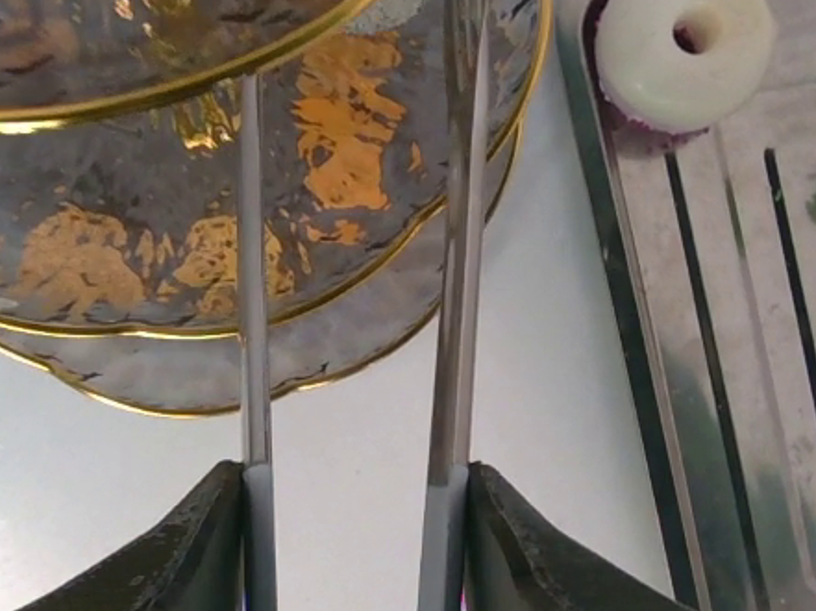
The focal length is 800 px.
Q1. Which side edge of the image, right or left, would the donut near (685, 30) reach if pushed sideways along the longest route out?
A1. Left

Q2. If the donut were shoved to the left across the picture, would it head toward the edge or the middle?
A2. The middle

